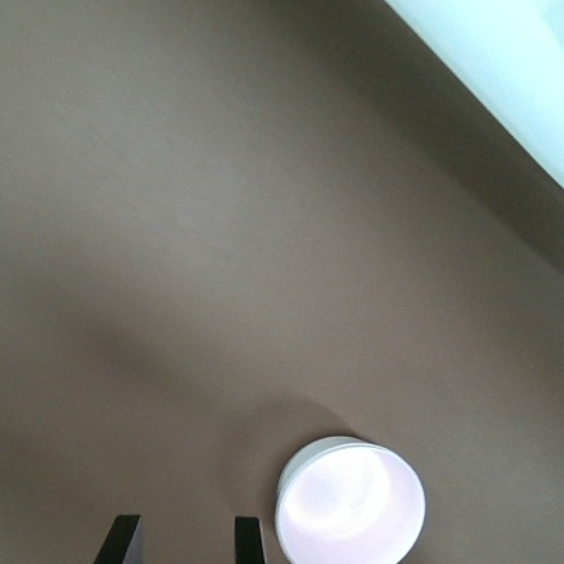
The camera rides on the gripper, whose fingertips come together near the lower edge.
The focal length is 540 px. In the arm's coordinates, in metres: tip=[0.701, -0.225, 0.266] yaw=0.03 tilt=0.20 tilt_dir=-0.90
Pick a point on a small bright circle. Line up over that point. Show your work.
Small bright circle: at (351, 500)
Spot straight below the gripper: (165, 337)
Error right in the picture ≈ 0.152 m
Error up in the picture ≈ -0.148 m
Picture right, in the arm's axes = (cos(yaw), sin(yaw)) = (cos(0.03), sin(0.03)) = (1.000, 0.030)
Picture up, in the arm's axes = (-sin(yaw), cos(yaw)) = (-0.030, 1.000)
Move = error right · picture right + error up · picture up = 0.152 · (1.000, 0.030) + (-0.148) · (-0.030, 1.000) = (0.156, -0.143) m
New position = tip + move = (0.701, -0.225) + (0.156, -0.143) = (0.857, -0.368) m
Distance to move = √(0.156² + (-0.143)²) = 0.212 m
Lined up before moving (within 0.02 m)? 0.212 ≥ 0.02, so no
